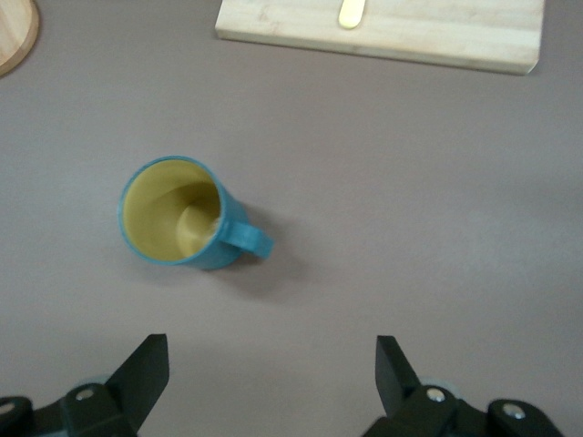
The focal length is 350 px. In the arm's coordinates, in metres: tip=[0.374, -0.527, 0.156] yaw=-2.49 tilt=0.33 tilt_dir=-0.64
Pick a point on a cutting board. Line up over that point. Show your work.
Cutting board: at (493, 35)
Spot straight below the gripper: (301, 329)
Error right in the picture ≈ 0.199 m
Error up in the picture ≈ 0.279 m
Picture right, in the arm's axes = (cos(yaw), sin(yaw)) = (cos(-2.49), sin(-2.49)) = (-0.795, -0.606)
Picture up, in the arm's axes = (-sin(yaw), cos(yaw)) = (0.606, -0.795)
Move = error right · picture right + error up · picture up = 0.199 · (-0.795, -0.606) + 0.279 · (0.606, -0.795) = (0.011, -0.342) m
Target = tip + move = (0.374, -0.527) + (0.011, -0.342) = (0.385, -0.869) m
Length of the move = √(0.011² + (-0.342)²) = 0.342 m
Lined up already (within 0.02 m)? 0.342 ≥ 0.02, so no
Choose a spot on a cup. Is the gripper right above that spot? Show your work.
Cup: at (178, 218)
Spot straight below the gripper: (301, 329)
Error right in the picture ≈ -0.119 m
Error up in the picture ≈ 0.108 m
Picture right, in the arm's axes = (cos(yaw), sin(yaw)) = (cos(-2.49), sin(-2.49)) = (-0.795, -0.606)
Picture up, in the arm's axes = (-sin(yaw), cos(yaw)) = (0.606, -0.795)
Move = error right · picture right + error up · picture up = -0.119 · (-0.795, -0.606) + 0.108 · (0.606, -0.795) = (0.160, -0.014) m
Target = tip + move = (0.374, -0.527) + (0.160, -0.014) = (0.534, -0.541) m
Length of the move = √(0.160² + (-0.014)²) = 0.161 m
Lined up (within 0.02 m)? 0.161 ≥ 0.02, so no
